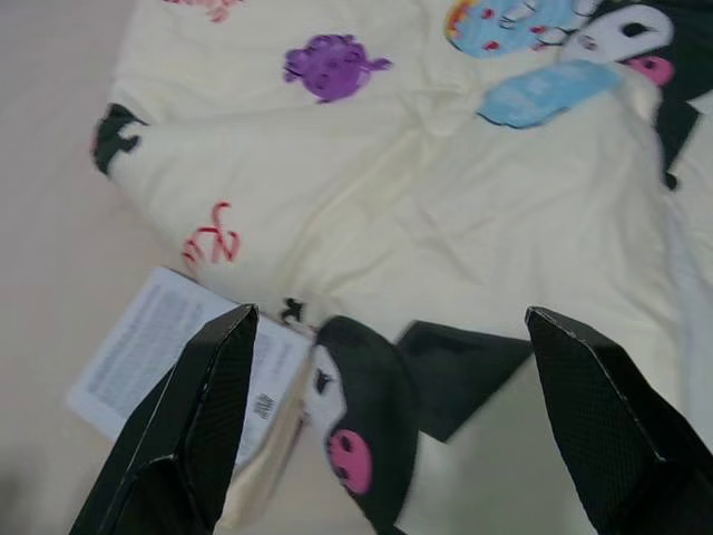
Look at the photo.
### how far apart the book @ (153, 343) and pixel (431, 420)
Taking depth into account, the book @ (153, 343) and pixel (431, 420) are 10.4 inches apart.

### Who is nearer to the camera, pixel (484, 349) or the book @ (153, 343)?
Looking at pixel (484, 349) and the book @ (153, 343), what sits nearer the lens is pixel (484, 349).

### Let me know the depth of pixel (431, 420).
In this image, the depth of pixel (431, 420) is roughly 9.6 inches.

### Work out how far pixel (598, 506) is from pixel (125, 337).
The straight-line distance between pixel (598, 506) and pixel (125, 337) is 16.2 inches.

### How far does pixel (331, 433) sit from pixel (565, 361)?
The distance of pixel (565, 361) from pixel (331, 433) is about 8.7 inches.

